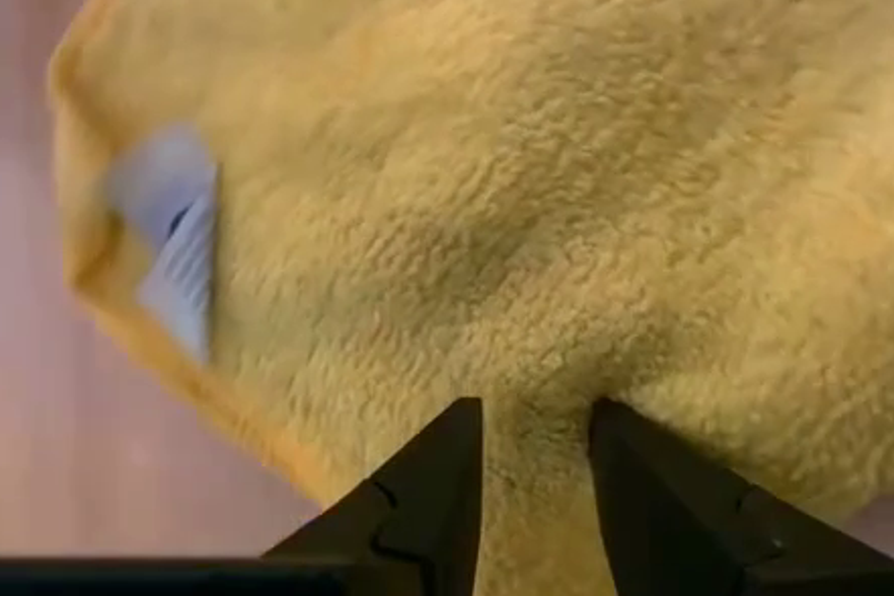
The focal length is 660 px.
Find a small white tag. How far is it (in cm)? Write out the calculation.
Location: (169, 252)
Edge pixels: (163, 130), (163, 325)
Size in the image = 325 - 130 = 195 px
True size ~ 3.7 cm
Distance from the camera = focal length * true size / size in the image = 660 * 3.7 / 195 = 12.5 cm
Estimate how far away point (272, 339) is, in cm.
12.2
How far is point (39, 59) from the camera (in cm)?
12.5
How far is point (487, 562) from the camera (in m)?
0.111
